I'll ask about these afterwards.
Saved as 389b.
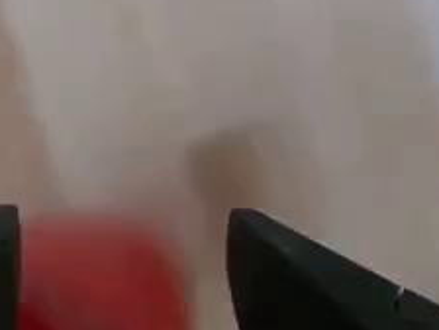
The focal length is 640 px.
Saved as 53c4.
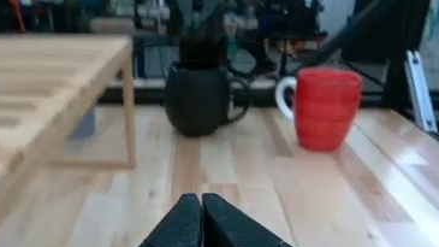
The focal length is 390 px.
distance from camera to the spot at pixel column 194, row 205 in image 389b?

From the lens, the spot at pixel column 194, row 205 in image 389b is about 24.7 cm away.

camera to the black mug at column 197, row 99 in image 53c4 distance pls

The camera depth at the black mug at column 197, row 99 in image 53c4 is 60.5 cm.

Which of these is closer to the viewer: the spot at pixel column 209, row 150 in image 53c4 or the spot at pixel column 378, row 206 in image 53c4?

In the comparison between the spot at pixel column 209, row 150 in image 53c4 and the spot at pixel column 378, row 206 in image 53c4, the closer to the camera is the spot at pixel column 378, row 206 in image 53c4.

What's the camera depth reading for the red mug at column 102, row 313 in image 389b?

The red mug at column 102, row 313 in image 389b appears at a camera distance of 18.3 cm.

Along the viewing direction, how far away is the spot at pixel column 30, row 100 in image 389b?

The spot at pixel column 30, row 100 in image 389b sits 25.0 cm from the camera.

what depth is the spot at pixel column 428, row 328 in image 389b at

The range from the camera to the spot at pixel column 428, row 328 in image 389b is 7.2 cm.

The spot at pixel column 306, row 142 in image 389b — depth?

In camera coordinates, the spot at pixel column 306, row 142 in image 389b has a depth of 23.8 cm.

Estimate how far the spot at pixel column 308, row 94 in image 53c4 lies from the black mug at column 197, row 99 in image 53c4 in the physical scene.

The 3D distance between the black mug at column 197, row 99 in image 53c4 and the spot at pixel column 308, row 94 in image 53c4 comes to 16.1 cm.

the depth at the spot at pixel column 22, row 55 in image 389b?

The spot at pixel column 22, row 55 in image 389b sits 24.7 cm from the camera.

